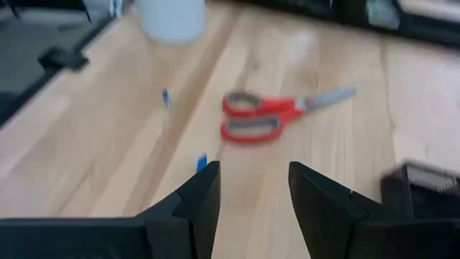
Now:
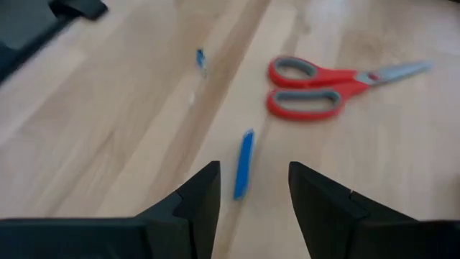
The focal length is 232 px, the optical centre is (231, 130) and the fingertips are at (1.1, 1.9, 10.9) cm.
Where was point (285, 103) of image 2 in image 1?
[236, 130]
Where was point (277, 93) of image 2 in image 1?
[230, 122]
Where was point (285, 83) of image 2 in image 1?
[236, 113]
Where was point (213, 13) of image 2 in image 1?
[179, 57]
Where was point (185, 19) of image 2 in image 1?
[155, 64]
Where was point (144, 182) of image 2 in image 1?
[119, 205]
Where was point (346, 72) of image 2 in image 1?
[286, 100]
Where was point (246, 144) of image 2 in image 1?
[202, 166]
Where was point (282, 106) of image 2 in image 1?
[234, 132]
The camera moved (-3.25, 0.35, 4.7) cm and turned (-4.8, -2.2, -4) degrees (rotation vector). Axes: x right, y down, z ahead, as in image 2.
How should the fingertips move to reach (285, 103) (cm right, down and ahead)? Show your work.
Match in image 1: (236, 130)
Lens distortion: small
Without the rotation = (236, 130) rotated by (4.8, 2.2, 4) degrees = (246, 111)
Shift in x = 246 − 285 = -39 px
Pixels from centre = 246 − 231 = 15 px
Depth = (focal length × move right − pixels from centre × move ahead) ÷ shift = (232 × (-3.25) − 15 × 4.7) ÷ (-39) = (-754 − 70.5) ÷ (-39) = -824.5 ÷ (-39) = 21.1 cm
Right of the camera = (x − centre x) × depth ÷ focal length = (285 − 231) × 21.1 ÷ 232 = 4.9 cm
Down from the camera = (y − centre y) × depth ÷ focal length = (103 − 130) × 21.1 ÷ 232 = -2.5 cm
From the fingertips = (right, down, depth) − fingertips = (4.9, -2.5, 21.1) − (1.1, 1.9, 10.9) = (3.8, -4.4, 10.2) cm
Would closing now pinch that exact spot? no
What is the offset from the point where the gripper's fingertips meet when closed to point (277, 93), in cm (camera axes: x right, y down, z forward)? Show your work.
Match in image 1: (230, 122)
Lens distortion: small
Without the rotation = (230, 122) rotated by (4.8, 2.2, 4) degrees = (240, 103)
Shift in x = 240 − 277 = -37 px
Pixels from centre = 240 − 231 = 9 px
Depth = (focal length × move right − pixels from centre × move ahead) ÷ shift = (232 × (-3.25) − 9 × 4.7) ÷ (-37) = (-754 − 42.3) ÷ (-37) = -796.3 ÷ (-37) = 21.5 cm
Right of the camera = (x − centre x) × depth ÷ focal length = (277 − 231) × 21.5 ÷ 232 = 4.3 cm
Down from the camera = (y − centre y) × depth ÷ focal length = (93 − 130) × 21.5 ÷ 232 = -3.4 cm
From the fingertips = (right, down, depth) − fingertips = (4.3, -3.4, 21.5) − (1.1, 1.9, 10.9) = (3.2, -5.3, 10.6) cm
Would closing now pinch that exact spot? no
